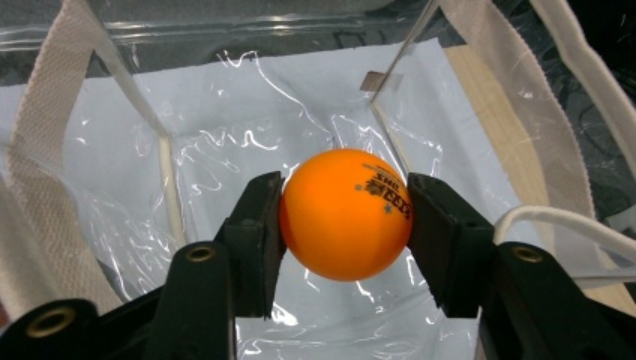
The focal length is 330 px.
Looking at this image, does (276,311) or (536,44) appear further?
(276,311)

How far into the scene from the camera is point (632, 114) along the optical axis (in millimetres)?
131

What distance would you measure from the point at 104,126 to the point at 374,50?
30.1 cm

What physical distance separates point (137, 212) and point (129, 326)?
0.25 m

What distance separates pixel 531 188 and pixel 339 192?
381mm

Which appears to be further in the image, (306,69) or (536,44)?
(306,69)

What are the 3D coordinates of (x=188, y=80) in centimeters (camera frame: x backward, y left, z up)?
(-32.8, 13.0, 10.0)

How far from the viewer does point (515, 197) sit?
1.172 ft

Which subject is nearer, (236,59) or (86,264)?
(86,264)

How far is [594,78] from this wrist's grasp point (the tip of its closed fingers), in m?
0.12

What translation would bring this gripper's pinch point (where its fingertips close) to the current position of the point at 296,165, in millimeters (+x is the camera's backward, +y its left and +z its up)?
(-206, 29, 20)

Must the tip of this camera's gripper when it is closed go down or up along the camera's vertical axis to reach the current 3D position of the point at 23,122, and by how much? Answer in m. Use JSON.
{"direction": "up", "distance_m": 0.029}

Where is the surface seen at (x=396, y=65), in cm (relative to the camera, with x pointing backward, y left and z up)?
(-29.4, -7.2, 10.3)

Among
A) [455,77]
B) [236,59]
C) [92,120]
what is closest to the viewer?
[92,120]

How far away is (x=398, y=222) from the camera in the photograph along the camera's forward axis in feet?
0.29

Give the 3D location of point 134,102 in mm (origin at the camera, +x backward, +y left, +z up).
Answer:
(-237, 134, 56)

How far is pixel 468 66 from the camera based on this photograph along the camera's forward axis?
0.42 meters

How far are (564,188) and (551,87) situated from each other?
5.4 centimetres

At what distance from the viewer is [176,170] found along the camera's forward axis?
297mm

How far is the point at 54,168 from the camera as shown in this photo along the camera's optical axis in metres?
0.14

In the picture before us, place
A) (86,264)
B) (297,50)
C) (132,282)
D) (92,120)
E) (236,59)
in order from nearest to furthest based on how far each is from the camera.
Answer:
(86,264) → (132,282) → (92,120) → (236,59) → (297,50)

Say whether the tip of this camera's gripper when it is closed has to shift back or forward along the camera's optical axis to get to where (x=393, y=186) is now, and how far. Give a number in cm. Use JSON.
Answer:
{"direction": "back", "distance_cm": 2.2}

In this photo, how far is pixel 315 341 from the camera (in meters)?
0.27

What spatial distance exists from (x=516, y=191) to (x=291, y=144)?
25.7 centimetres

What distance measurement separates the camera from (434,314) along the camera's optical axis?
29.4 centimetres

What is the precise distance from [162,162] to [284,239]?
0.24 metres

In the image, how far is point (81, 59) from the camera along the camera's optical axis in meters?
0.15
